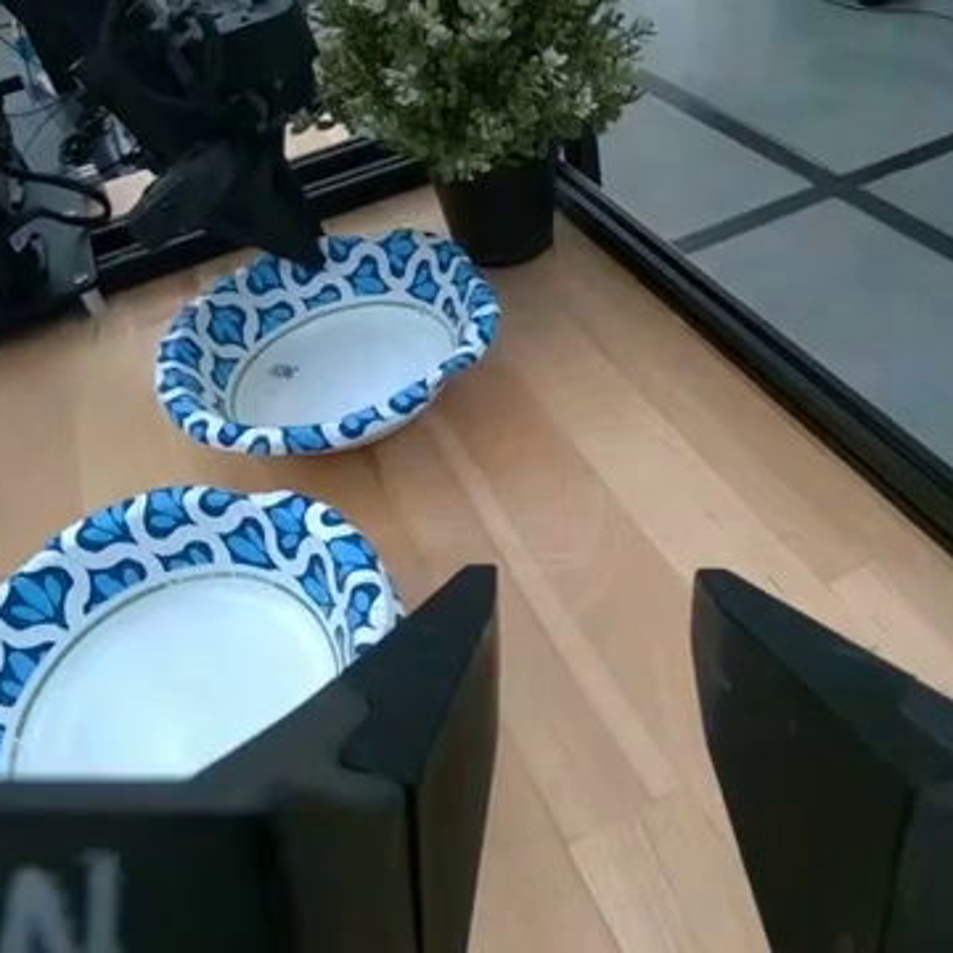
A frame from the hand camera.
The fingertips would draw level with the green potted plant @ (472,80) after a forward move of 37.9cm.
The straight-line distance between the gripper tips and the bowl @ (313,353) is 43.2cm.
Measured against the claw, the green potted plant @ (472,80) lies left.
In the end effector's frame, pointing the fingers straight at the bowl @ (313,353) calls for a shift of 12.6cm to the left and 5.4cm down.
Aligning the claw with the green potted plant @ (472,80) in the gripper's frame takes 2.7cm to the left and 9.3cm up.
